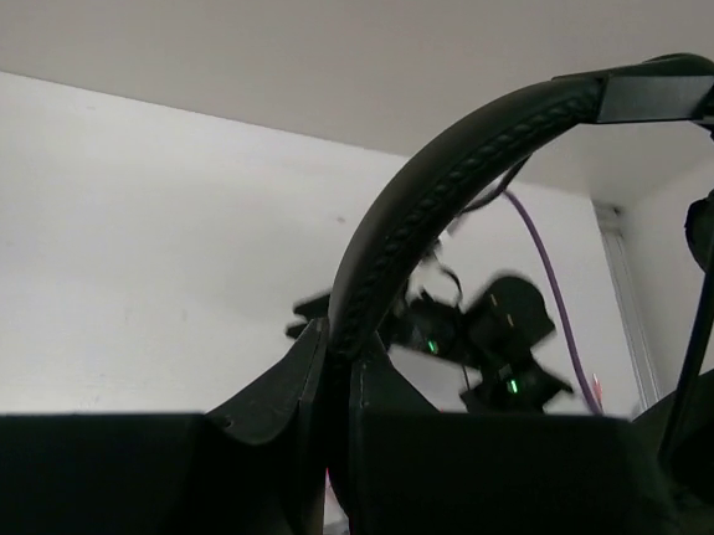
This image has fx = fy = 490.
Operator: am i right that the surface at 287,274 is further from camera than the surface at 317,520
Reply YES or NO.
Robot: YES
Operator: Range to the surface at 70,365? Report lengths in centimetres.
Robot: The surface at 70,365 sits about 54.1 centimetres away.
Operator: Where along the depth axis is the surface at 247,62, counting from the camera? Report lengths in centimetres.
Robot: Around 65.2 centimetres.
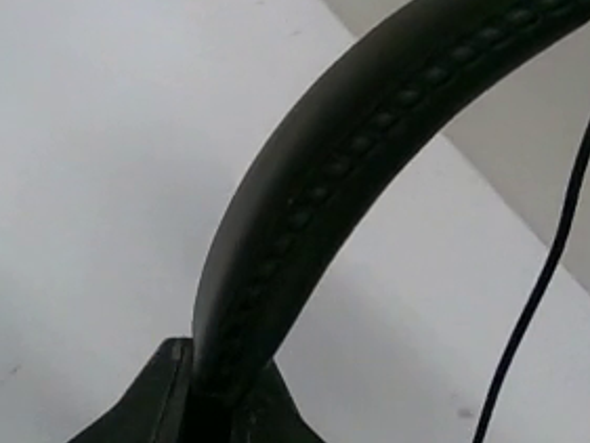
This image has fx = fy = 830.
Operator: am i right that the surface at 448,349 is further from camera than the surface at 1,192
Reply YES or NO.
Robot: YES
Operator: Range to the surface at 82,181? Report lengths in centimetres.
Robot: The surface at 82,181 sits about 48.7 centimetres away.
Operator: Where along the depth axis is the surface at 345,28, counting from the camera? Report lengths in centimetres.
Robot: Around 58.1 centimetres.
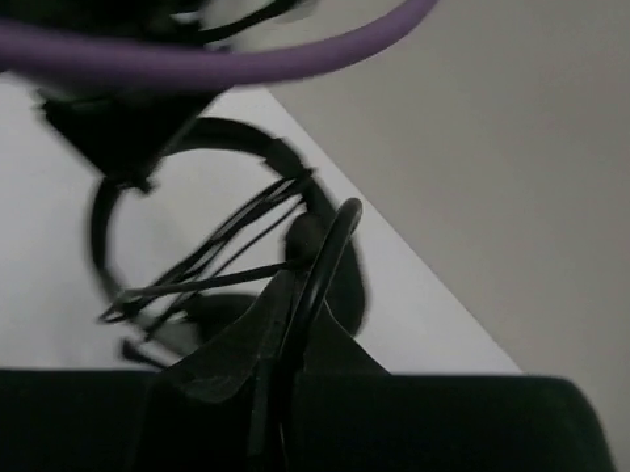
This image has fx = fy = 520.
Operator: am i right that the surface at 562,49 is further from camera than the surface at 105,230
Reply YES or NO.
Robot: YES
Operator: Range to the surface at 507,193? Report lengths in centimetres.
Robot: The surface at 507,193 sits about 60.8 centimetres away.
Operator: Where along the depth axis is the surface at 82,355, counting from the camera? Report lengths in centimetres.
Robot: Around 48.3 centimetres.
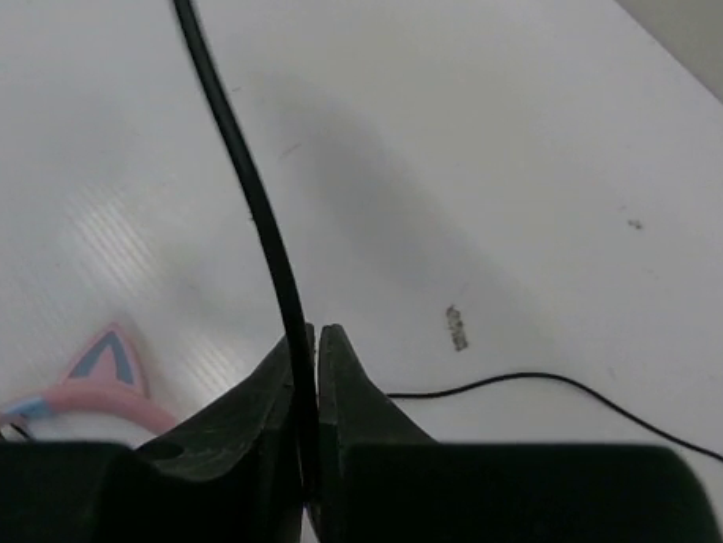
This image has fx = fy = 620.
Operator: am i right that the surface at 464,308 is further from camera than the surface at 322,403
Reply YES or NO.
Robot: YES
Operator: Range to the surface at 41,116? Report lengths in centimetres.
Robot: The surface at 41,116 sits about 42.9 centimetres away.
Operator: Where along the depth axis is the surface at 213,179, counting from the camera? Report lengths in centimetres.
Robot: Around 43.5 centimetres.
